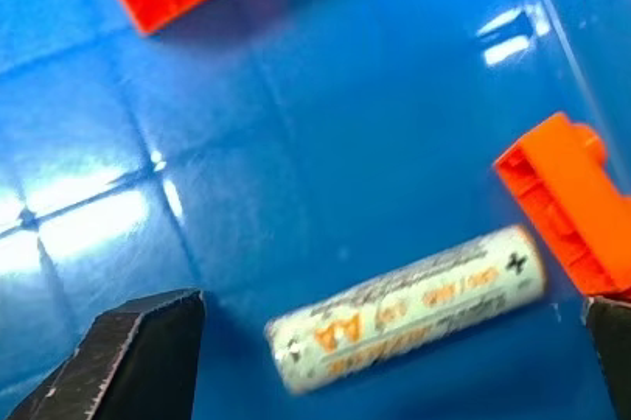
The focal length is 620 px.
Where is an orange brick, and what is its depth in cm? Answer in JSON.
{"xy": [572, 210], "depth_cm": 9.6}
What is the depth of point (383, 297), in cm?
10.1
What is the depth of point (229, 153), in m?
0.112
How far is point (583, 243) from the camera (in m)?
0.100
